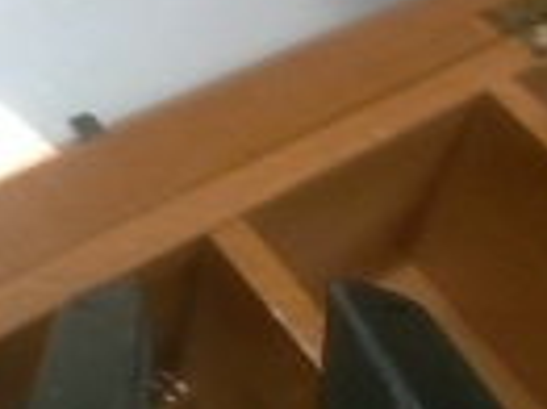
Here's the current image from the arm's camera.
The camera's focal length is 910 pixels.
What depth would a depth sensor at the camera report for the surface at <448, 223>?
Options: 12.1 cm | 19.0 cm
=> 19.0 cm
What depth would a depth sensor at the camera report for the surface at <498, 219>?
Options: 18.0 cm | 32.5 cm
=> 18.0 cm
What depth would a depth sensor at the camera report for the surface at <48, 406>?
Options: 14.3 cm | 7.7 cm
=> 7.7 cm
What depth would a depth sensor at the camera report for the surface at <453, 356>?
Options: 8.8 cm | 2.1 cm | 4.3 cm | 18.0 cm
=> 8.8 cm
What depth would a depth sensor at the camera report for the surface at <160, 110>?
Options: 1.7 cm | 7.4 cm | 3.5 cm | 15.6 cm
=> 15.6 cm
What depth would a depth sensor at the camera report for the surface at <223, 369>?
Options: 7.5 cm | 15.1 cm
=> 15.1 cm
